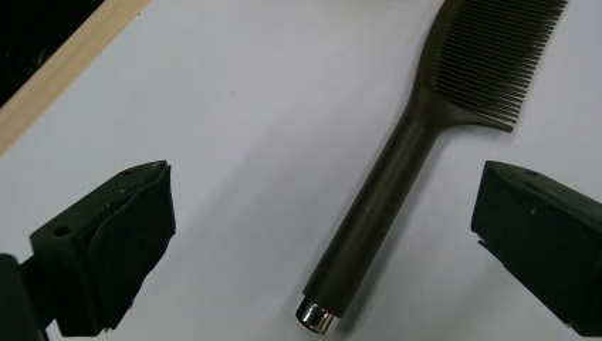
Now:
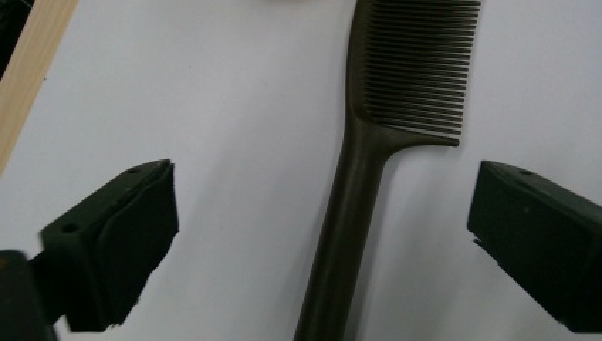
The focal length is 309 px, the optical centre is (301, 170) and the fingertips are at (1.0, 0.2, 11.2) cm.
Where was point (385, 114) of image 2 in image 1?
[450, 89]
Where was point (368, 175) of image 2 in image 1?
[421, 140]
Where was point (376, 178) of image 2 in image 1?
[426, 150]
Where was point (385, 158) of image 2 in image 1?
[440, 130]
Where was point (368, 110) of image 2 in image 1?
[435, 82]
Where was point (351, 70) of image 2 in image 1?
[427, 48]
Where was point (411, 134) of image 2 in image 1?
[469, 112]
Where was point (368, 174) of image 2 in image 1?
[422, 138]
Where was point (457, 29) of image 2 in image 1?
[536, 27]
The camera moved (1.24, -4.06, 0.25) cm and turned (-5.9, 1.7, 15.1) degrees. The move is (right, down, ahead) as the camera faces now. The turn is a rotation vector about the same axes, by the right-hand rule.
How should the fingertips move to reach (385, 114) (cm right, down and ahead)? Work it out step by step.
Same point in image 1: (450, 89)
Lens distortion: small
With the camera's turn undone = (450, 89) rotated by (5.9, -1.7, -15.1) degrees = (414, 19)
Disparity in y = 19 - 114 = -95 px
Pixels from centre = 19 - 170 = -151 px
Depth = (focal length · move down - pixels from centre · move ahead) / disparity = (309 · (-4.06) - (-151) · 0.25) / (-95) = (-1254.54 - (-37.75)) / (-95) = -1216.79 / (-95) = 12.8 cm
Right of the camera = (x - centre x) · depth / focal length = (385 - 301) · 12.8 / 309 = 3.5 cm
Down from the camera = (y - centre y) · depth / focal length = (114 - 170) · 12.8 / 309 = -2.3 cm
Offset = (right, down, depth) - fingertips = (3.5, -2.3, 12.8) - (1.0, 0.2, 11.2) = (2.5, -2.5, 1.6) cm
If I closed now, would that point be between the fingertips? no
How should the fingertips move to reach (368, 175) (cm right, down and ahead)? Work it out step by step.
Same point in image 1: (421, 140)
Lens distortion: small
With the camera's turn undone = (421, 140) rotated by (5.9, -1.7, -15.1) degrees = (397, 79)
Disparity in y = 79 - 175 = -96 px
Pixels from centre = 79 - 170 = -91 px
Depth = (focal length · move down - pixels from centre · move ahead) / disparity = (309 · (-4.06) - (-91) · 0.25) / (-96) = (-1254.54 - (-22.75)) / (-96) = -1231.79 / (-96) = 12.8 cm
Right of the camera = (x - centre x) · depth / focal length = (368 - 301) · 12.8 / 309 = 2.8 cm
Down from the camera = (y - centre y) · depth / focal length = (175 - 170) · 12.8 / 309 = 0.2 cm
Offset = (right, down, depth) - fingertips = (2.8, 0.2, 12.8) - (1.0, 0.2, 11.2) = (1.8, 0.0, 1.6) cm
If I closed now, would that point be between the fingertips? no
